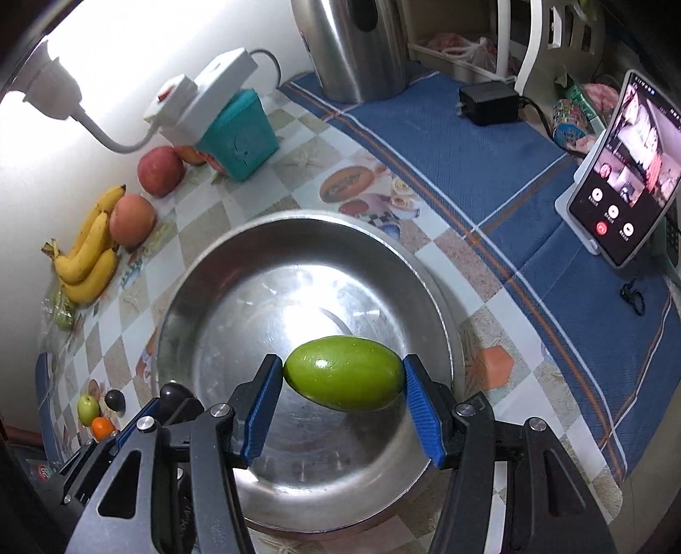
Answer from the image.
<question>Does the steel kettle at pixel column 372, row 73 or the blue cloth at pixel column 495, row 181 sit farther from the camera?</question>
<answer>The steel kettle</answer>
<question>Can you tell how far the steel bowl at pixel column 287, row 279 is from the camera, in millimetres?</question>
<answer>209 millimetres</answer>
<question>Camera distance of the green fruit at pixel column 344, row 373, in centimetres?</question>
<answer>10.6 centimetres</answer>
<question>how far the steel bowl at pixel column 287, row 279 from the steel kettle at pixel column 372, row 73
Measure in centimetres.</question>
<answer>27.5 centimetres</answer>
